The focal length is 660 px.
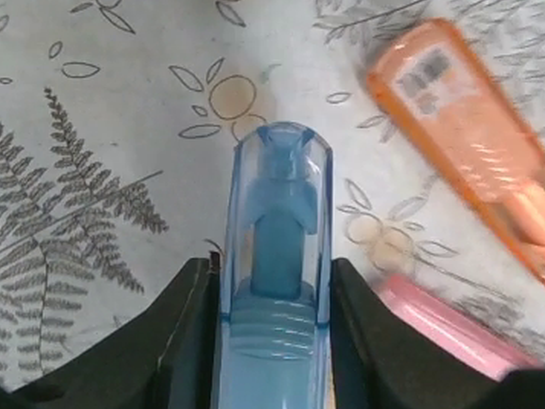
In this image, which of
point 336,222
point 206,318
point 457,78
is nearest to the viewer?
point 206,318

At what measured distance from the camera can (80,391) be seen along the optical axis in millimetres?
73

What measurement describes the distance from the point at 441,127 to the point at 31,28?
0.361 feet

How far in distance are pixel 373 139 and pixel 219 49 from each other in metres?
0.05

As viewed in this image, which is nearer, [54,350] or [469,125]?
[469,125]

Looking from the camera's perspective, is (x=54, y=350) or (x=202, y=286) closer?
(x=202, y=286)

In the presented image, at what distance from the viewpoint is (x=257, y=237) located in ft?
0.44

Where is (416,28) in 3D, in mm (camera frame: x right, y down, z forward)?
(36, -44, 162)

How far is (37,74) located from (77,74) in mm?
11

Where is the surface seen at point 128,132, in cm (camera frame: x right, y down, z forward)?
(-3.9, -2.0, 17.8)

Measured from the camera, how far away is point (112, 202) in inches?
7.18

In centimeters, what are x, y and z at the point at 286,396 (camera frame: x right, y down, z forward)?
(0.3, 4.1, 14.3)

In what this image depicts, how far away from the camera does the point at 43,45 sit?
0.568 feet

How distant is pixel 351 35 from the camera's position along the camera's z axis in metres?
0.17

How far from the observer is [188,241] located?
18.5 cm

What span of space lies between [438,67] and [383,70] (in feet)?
0.04

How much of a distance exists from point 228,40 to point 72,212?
6.4 cm

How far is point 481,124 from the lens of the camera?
165 millimetres

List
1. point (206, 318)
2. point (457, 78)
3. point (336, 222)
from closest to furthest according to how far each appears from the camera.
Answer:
point (206, 318) → point (457, 78) → point (336, 222)

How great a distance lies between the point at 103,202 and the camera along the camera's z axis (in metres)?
0.18

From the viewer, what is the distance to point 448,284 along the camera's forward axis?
0.19 meters

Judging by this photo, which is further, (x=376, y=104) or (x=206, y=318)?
(x=376, y=104)

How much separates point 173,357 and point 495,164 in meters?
0.11
